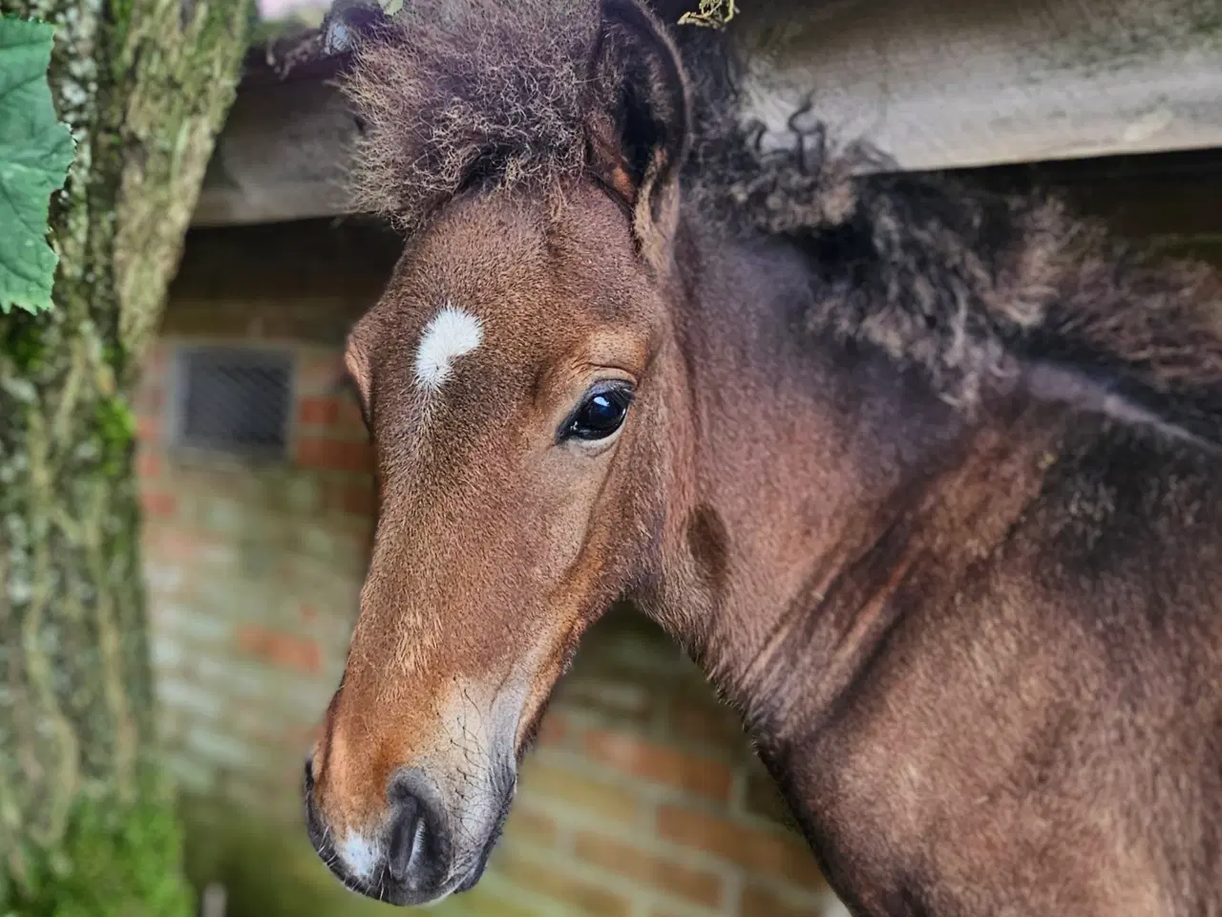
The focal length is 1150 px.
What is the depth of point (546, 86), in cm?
72.8
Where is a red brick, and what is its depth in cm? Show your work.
Position in the image: (742, 845)
Opposite edges: (658, 816), (826, 883)
Span in the image = √((826 - 658)² + (883 - 816)²) = 181 px
Physical span ≈ 21.1 cm
Distance from the camera = focal length · physical span / span in the image = 1150 · 21.1 / 181 = 134.1 cm
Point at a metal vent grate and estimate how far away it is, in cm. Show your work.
Position in the image: (234, 400)
Opposite edges: (178, 385), (287, 415)
Span in the image = √((287 - 178)² + (415 - 385)²) = 113 px
Physical span ≈ 18.2 cm
Distance from the camera = focal length · physical span / span in the image = 1150 · 18.2 / 113 = 185.2 cm
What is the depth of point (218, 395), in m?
1.870
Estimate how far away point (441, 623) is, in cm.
69.0
